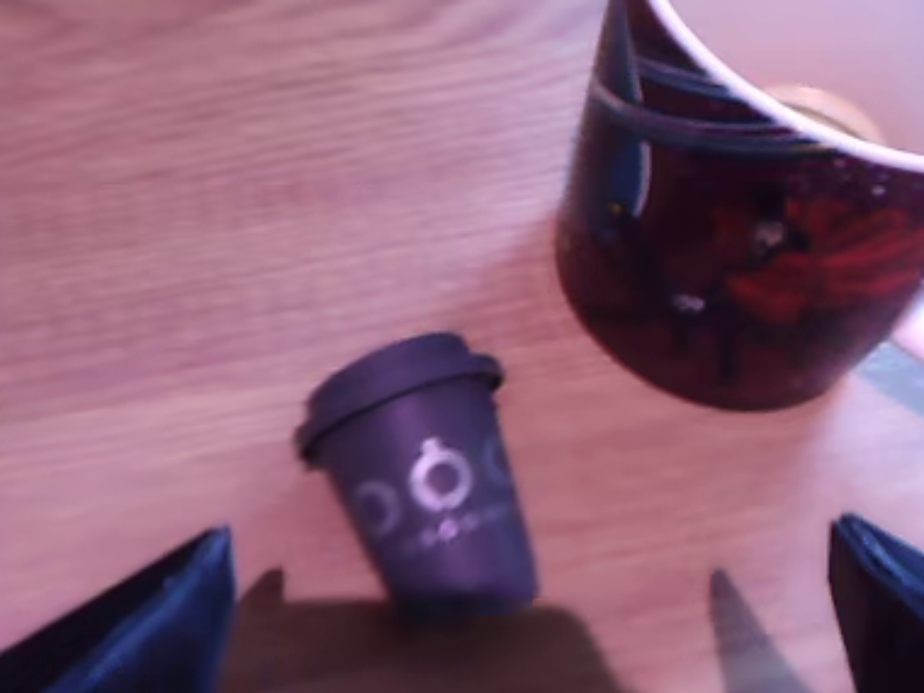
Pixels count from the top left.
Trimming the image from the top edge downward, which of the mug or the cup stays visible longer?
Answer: the cup
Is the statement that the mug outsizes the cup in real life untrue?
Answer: no
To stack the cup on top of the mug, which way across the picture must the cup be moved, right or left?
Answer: right
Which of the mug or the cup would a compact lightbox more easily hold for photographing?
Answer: the cup
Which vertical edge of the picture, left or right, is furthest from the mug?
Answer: left
